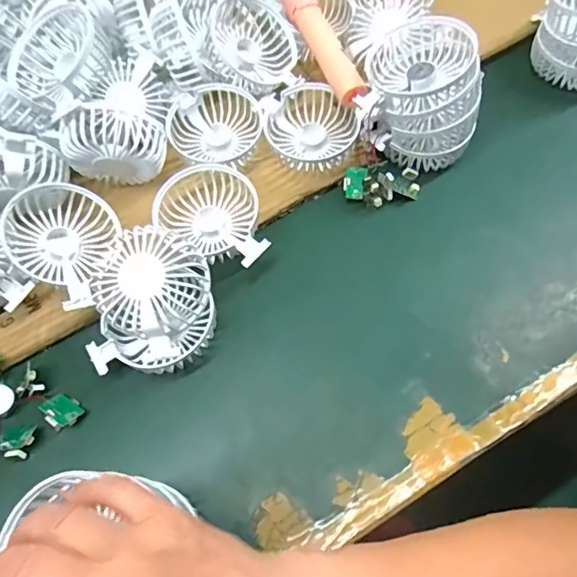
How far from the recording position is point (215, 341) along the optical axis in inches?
15.47

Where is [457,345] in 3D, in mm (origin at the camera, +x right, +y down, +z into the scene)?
(134, 45, 381)

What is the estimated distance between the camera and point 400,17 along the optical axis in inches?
18.60

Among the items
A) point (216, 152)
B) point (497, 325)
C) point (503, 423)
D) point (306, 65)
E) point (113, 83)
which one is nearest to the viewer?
point (503, 423)

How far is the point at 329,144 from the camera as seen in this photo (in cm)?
46.2

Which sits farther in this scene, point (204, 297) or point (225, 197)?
point (225, 197)

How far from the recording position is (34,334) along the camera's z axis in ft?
1.328

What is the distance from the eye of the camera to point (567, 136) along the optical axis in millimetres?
479

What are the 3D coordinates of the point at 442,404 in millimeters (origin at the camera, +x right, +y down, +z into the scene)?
(115, 87, 360)

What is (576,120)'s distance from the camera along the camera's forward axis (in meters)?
0.487

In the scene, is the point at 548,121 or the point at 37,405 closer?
the point at 37,405

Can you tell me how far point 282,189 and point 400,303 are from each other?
0.155 metres

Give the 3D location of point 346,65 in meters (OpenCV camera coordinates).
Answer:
(0.053, -0.205, 0.441)

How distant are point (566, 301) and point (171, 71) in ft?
1.346

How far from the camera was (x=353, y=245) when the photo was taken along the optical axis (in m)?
0.437

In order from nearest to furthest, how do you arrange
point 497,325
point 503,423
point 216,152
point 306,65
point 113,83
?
point 503,423 < point 497,325 < point 113,83 < point 216,152 < point 306,65

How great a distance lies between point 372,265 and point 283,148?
14.5 centimetres

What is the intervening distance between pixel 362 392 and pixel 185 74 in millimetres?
340

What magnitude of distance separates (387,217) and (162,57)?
263mm

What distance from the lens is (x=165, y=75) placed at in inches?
18.45

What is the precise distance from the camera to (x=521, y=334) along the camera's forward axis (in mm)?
381

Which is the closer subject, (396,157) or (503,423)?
(503,423)

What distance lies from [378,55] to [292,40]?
0.102 metres
